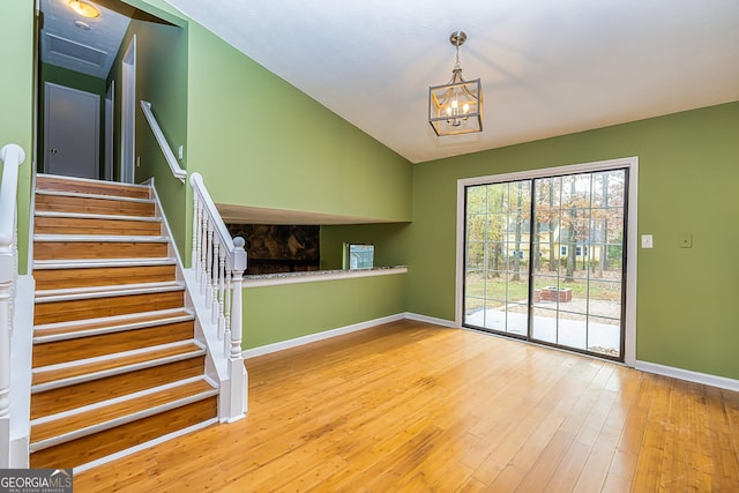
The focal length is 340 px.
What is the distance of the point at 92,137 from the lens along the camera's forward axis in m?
5.52

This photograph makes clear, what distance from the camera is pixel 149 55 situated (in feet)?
12.1

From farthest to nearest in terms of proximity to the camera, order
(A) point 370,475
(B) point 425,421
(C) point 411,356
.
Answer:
(C) point 411,356 → (B) point 425,421 → (A) point 370,475

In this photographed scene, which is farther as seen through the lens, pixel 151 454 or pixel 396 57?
pixel 396 57

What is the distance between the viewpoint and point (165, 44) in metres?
3.25

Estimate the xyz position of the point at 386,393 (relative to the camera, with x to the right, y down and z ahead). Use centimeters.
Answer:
(13, 116, 267)

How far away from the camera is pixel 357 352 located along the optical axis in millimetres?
3588

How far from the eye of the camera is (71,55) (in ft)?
16.3

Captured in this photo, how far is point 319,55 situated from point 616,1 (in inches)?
84.0

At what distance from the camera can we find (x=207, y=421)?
2.17 m

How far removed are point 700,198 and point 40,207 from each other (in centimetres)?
562

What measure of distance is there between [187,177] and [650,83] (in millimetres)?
3830

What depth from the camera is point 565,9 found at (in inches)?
83.7

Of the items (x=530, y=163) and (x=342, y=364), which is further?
(x=530, y=163)

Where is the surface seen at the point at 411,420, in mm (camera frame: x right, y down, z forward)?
(283, 1170, 2270)

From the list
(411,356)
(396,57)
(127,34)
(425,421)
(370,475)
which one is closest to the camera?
(370,475)

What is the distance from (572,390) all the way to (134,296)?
3.51 m

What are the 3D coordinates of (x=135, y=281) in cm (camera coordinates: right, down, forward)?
(-185, 27, 268)

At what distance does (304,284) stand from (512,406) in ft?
7.70

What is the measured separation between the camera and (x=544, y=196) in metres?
3.90

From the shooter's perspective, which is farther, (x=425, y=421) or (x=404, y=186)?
(x=404, y=186)

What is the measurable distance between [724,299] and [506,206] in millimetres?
2110

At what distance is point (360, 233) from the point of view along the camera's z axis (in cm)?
582
